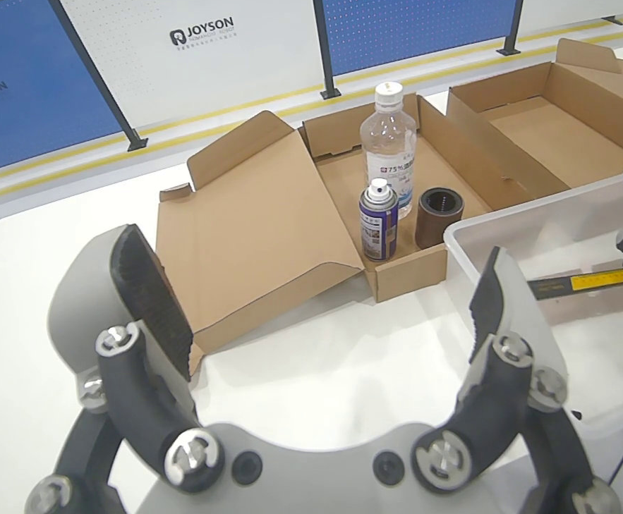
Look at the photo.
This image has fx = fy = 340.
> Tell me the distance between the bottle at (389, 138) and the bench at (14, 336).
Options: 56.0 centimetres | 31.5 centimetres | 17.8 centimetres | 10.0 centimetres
56.0 centimetres
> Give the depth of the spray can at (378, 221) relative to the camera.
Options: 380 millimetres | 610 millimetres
380 millimetres
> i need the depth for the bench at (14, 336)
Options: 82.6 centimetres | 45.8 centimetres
45.8 centimetres
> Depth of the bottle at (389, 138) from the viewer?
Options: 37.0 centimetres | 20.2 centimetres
37.0 centimetres
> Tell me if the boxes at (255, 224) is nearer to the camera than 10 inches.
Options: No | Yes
No
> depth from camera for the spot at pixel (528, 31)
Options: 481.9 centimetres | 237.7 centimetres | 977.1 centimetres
237.7 centimetres
